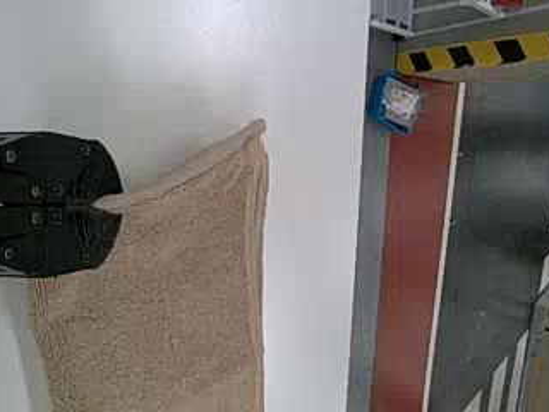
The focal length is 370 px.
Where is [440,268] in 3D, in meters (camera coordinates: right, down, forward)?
(1.235, 0.470, 2.876)

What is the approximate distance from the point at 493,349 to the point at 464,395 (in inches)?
34.14

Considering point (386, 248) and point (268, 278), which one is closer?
point (268, 278)

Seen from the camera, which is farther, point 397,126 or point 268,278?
point 397,126

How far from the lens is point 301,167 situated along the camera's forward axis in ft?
1.118

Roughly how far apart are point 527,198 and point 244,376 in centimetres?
506.4

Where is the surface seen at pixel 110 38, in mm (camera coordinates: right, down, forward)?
(-95, -97, 207)

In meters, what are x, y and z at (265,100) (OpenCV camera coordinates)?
(-0.008, -0.084, 0.297)

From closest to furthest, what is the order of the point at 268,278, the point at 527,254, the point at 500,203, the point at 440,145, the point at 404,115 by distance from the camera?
the point at 268,278 < the point at 404,115 < the point at 440,145 < the point at 500,203 < the point at 527,254

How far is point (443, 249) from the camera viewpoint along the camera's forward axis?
2.850 m

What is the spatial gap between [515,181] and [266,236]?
4.428m

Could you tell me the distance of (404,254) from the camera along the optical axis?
7.876ft

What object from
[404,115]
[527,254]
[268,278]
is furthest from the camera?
[527,254]

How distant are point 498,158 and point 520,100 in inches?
27.45

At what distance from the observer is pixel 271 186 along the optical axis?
0.318 metres

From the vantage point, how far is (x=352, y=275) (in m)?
0.429

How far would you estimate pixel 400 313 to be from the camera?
2.501 m

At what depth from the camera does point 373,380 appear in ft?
7.796

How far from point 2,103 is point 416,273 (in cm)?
268.4

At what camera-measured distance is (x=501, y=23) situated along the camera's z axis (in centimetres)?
159.3

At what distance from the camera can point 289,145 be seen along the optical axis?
1.062 feet

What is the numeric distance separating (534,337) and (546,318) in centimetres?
34.1

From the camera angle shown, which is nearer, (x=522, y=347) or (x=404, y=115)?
(x=404, y=115)
